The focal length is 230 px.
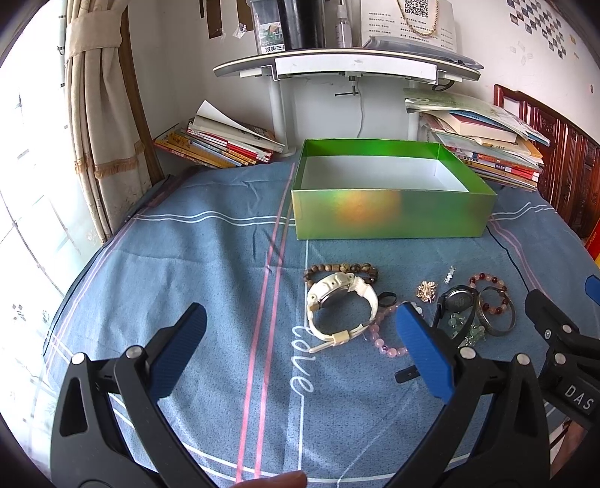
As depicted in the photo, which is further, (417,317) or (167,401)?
(167,401)

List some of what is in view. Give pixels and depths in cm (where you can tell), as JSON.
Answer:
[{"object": "open green box", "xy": [389, 216], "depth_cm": 25.7}, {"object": "red bead bracelet", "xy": [491, 293]}, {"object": "black watch", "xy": [455, 300], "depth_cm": 17.8}, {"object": "pink bead bracelet", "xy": [386, 344]}, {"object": "white watch", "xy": [339, 306], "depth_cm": 21.6}, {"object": "brown bead bracelet", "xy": [339, 269]}]

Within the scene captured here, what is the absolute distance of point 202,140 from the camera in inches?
18.46

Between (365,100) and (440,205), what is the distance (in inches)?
16.91

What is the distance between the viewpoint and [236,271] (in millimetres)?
263

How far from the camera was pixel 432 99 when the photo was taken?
319 millimetres

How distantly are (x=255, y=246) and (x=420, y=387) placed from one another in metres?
0.249

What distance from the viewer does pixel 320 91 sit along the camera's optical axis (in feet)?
1.689

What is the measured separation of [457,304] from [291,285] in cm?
17.3

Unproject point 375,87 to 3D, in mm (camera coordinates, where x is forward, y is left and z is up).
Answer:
(487, -197, 393)

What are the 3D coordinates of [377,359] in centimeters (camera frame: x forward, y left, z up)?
(16.9, -6.6, -10.3)

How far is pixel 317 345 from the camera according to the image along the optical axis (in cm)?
18.7

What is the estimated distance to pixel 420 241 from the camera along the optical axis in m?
0.273

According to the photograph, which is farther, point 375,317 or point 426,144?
point 426,144

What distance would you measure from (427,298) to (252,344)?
17.5 cm

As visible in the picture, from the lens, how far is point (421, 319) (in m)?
0.086

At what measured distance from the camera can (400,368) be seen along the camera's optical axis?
158 millimetres

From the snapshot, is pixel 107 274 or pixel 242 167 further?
pixel 242 167
